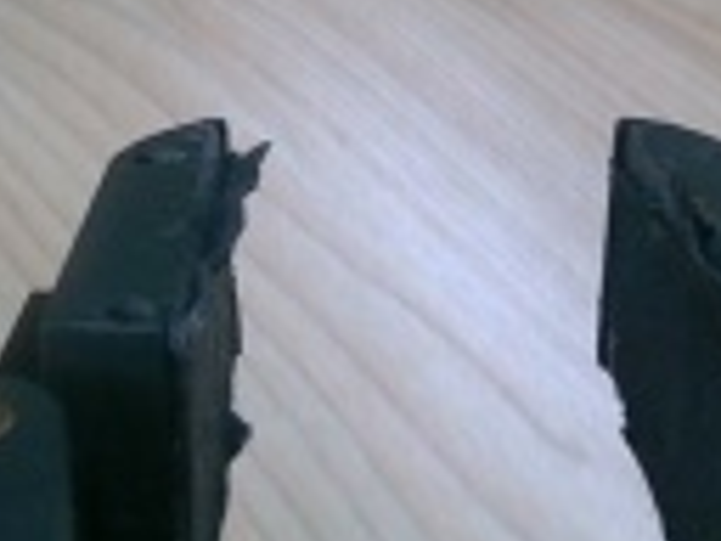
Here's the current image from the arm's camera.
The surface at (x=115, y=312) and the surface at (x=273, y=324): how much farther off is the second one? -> approximately 14.7 cm
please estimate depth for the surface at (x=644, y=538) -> approximately 19.6 cm
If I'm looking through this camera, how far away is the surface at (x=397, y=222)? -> approximately 22.8 cm
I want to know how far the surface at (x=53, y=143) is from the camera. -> approximately 24.9 cm
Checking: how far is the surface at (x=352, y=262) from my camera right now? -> approximately 22.5 cm
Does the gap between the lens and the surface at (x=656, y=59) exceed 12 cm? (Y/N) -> Y
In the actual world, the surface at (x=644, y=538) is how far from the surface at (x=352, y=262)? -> approximately 6.9 cm
